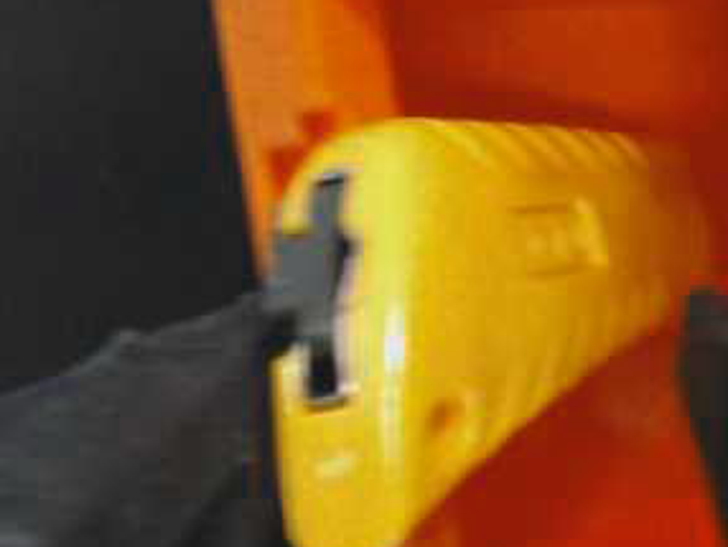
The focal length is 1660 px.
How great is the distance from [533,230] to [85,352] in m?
0.17

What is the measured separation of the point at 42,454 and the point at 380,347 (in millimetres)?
44

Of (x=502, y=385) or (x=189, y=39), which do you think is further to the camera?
(x=189, y=39)

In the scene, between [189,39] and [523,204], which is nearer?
[523,204]

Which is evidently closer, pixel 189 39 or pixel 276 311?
pixel 276 311

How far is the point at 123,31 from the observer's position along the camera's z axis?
0.33m

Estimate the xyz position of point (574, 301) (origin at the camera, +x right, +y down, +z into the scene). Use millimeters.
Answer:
(23, 3, 182)

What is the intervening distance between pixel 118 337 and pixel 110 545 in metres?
0.23

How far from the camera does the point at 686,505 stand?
0.808 feet

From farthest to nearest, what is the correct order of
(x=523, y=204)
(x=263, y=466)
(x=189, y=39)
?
1. (x=189, y=39)
2. (x=523, y=204)
3. (x=263, y=466)

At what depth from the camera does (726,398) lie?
14.1 cm

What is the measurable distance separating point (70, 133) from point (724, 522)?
0.21 metres

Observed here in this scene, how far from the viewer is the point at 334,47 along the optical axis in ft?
0.57

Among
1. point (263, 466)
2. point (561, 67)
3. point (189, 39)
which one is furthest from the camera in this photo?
point (189, 39)

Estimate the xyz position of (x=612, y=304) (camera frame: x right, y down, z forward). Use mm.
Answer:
(29, 4, 194)

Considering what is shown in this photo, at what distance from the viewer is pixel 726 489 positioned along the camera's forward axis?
0.14 metres

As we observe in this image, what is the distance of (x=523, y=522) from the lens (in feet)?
0.77

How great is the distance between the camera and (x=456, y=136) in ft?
0.54

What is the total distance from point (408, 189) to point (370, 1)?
0.04 meters

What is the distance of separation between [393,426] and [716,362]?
2.9cm

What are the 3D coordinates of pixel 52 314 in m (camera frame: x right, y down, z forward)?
(-0.059, 0.008, 0.320)

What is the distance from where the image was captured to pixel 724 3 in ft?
0.86

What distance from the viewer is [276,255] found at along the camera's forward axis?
0.15 meters
